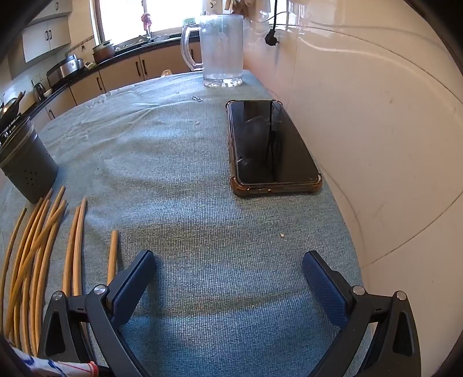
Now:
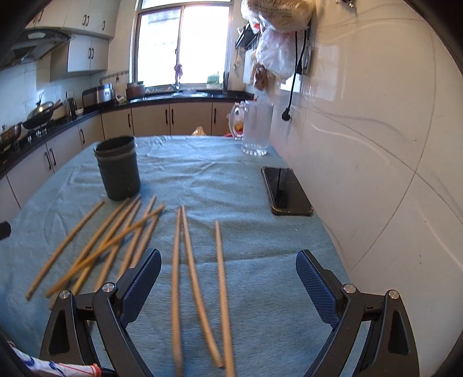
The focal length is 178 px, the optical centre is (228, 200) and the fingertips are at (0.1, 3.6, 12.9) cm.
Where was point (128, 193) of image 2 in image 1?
[40, 191]
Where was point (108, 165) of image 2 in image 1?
[10, 168]
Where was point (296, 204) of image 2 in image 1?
[290, 171]
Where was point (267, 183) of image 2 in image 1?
[231, 126]
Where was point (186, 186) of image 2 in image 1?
[102, 159]
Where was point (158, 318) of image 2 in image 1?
out of view
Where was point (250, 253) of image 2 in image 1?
[169, 308]
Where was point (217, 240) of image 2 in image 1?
[109, 271]
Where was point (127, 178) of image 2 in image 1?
[30, 175]
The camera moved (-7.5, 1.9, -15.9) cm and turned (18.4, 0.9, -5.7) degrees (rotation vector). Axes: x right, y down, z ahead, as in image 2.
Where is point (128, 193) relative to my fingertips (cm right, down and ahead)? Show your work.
Match in image 1: (40, 191)
Lens distortion: too large to triangulate
Estimated depth ≈ 29.2 cm
Right of the camera ≈ -18.5 cm
Down from the camera ≈ -1.3 cm
Offset = (right, down, depth) − fingertips = (-18.5, -1.3, 29.2) − (0.1, 3.6, 12.9) = (-18.6, -4.9, 16.3) cm
Would the fingertips close on that exact spot? no
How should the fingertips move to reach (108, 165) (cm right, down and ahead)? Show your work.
Match in image 1: (10, 168)
Lens distortion: too large to triangulate
Estimated depth ≈ 24.4 cm
Right of the camera ≈ -20.0 cm
Down from the camera ≈ -5.8 cm
Offset = (right, down, depth) − fingertips = (-20.0, -5.8, 24.4) − (0.1, 3.6, 12.9) = (-20.1, -9.4, 11.5) cm
Would the fingertips close on that exact spot? no
